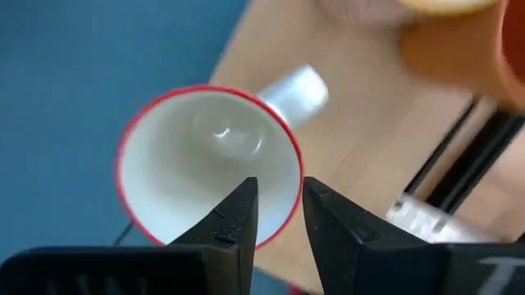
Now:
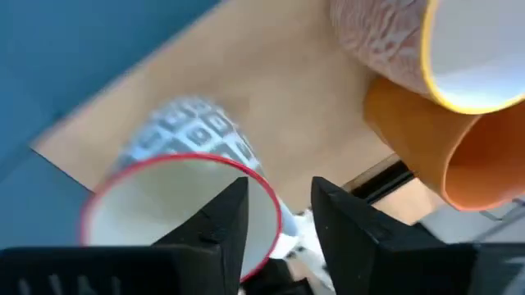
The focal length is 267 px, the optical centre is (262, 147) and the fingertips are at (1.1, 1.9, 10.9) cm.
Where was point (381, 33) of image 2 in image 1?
out of view
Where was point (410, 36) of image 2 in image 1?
out of view
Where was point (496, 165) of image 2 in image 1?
out of view
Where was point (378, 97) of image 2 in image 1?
[410, 44]
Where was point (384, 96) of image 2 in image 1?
[412, 42]
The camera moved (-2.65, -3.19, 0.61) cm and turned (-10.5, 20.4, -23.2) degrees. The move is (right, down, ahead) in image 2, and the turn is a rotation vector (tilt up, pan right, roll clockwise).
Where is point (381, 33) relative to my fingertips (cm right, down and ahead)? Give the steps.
Match in image 1: out of view, so can't triangulate
Depth by eye ≈ 12.6 cm
Right of the camera = (x - centre x) × depth / focal length = (381 - 262) × 12.6 / 267 = 5.6 cm
Down from the camera = (y - centre y) × depth / focal length = (33 - 147) × 12.6 / 267 = -5.4 cm
Offset = (right, down, depth) - fingertips = (5.6, -5.4, 12.6) - (1.1, 1.9, 10.9) = (4.5, -7.3, 1.7) cm
Would the fingertips close on that exact spot? no
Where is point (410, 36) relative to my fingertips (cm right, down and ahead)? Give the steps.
Match in image 1: out of view, so can't triangulate
Depth by eye ≈ 10.7 cm
Right of the camera = (x - centre x) × depth / focal length = (410 - 262) × 10.7 / 267 = 5.9 cm
Down from the camera = (y - centre y) × depth / focal length = (36 - 147) × 10.7 / 267 = -4.4 cm
Offset = (right, down, depth) - fingertips = (5.9, -4.4, 10.7) - (1.1, 1.9, 10.9) = (4.8, -6.3, -0.2) cm
Would the fingertips close on that exact spot? no
